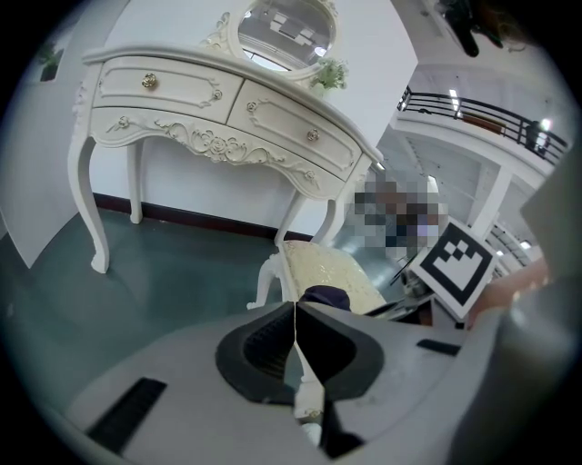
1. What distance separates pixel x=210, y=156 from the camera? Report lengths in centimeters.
28.1 cm
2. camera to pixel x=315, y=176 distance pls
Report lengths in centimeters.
38.1 cm
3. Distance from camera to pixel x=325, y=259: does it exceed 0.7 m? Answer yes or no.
no
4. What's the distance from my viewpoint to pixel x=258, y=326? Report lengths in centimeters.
6.8 cm
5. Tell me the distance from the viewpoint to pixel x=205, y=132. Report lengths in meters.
0.243 m
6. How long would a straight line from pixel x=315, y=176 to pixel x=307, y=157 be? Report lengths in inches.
2.3 in
